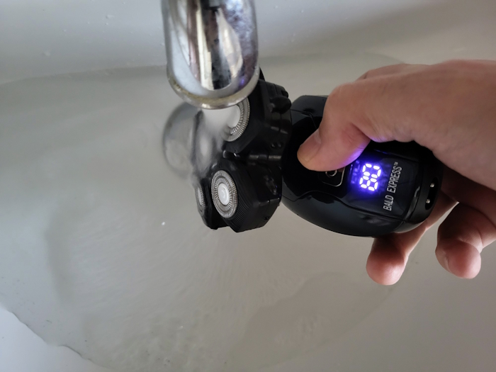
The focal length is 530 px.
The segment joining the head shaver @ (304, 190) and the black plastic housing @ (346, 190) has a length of 2 cm.
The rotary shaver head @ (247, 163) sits 24 cm from the camera.
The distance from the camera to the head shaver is 26 cm.
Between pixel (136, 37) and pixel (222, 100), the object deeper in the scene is pixel (136, 37).
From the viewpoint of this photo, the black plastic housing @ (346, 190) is 24 cm away.
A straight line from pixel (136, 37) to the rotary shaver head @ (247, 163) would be 9 cm long.
